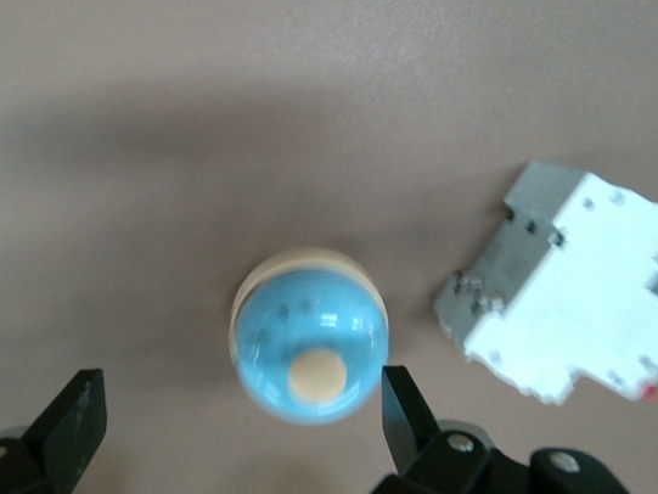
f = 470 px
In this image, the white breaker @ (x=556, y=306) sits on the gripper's right.
